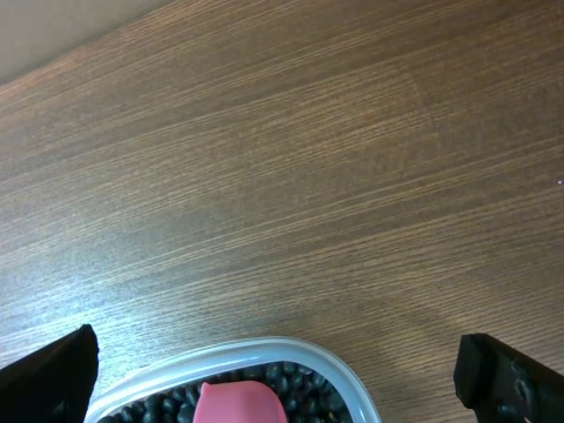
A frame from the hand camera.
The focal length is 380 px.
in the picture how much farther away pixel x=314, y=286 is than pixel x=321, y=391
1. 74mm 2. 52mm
2.
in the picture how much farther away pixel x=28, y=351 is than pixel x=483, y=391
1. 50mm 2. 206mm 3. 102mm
2.
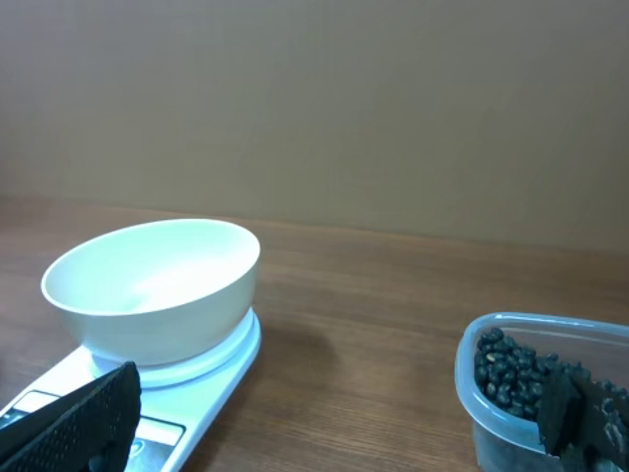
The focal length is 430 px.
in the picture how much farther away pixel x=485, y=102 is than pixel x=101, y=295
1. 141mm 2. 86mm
1.
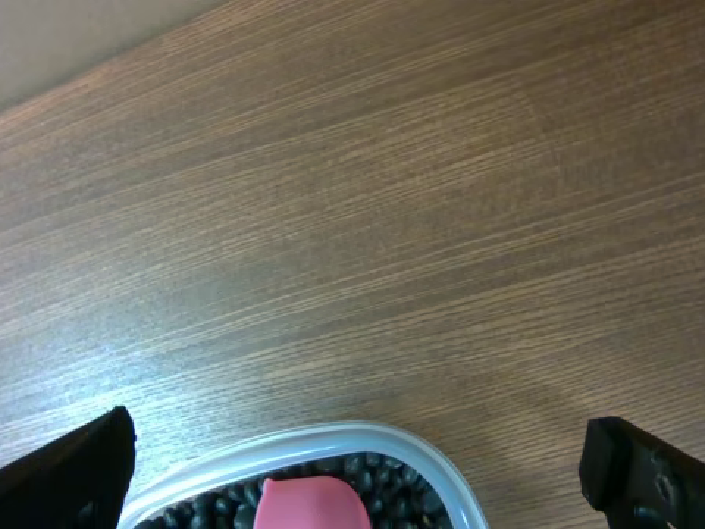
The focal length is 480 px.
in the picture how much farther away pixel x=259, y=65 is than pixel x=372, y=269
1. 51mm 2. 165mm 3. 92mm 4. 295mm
1.
